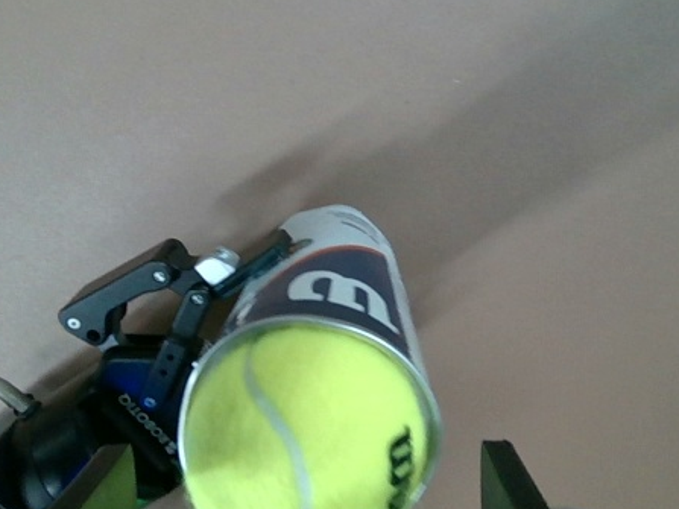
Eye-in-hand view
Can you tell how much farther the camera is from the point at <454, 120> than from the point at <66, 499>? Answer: About 0.218 metres
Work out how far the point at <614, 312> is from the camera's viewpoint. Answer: About 0.378 metres
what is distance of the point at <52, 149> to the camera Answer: About 0.352 metres
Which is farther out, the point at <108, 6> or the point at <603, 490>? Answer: The point at <603, 490>
